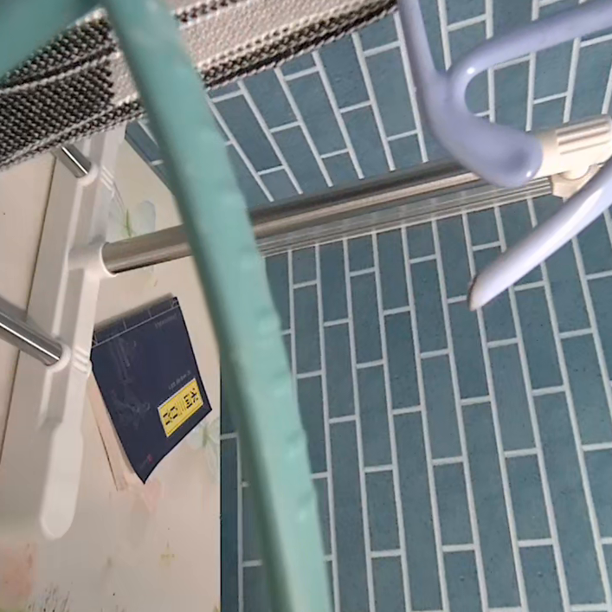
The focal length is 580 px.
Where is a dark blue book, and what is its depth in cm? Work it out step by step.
Position in the image: (144, 363)
Opposite edges: (127, 314), (174, 445)
Apparent size = sqrt((174 - 127)**2 + (445 - 314)**2) = 139 px
Physical size ~ 13.4 cm
Depth = focal length * physical size / apparent size = 580 * 13.4 / 139 = 55.9 cm
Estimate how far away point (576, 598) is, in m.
0.586
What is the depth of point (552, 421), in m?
0.642
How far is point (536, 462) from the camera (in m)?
0.636
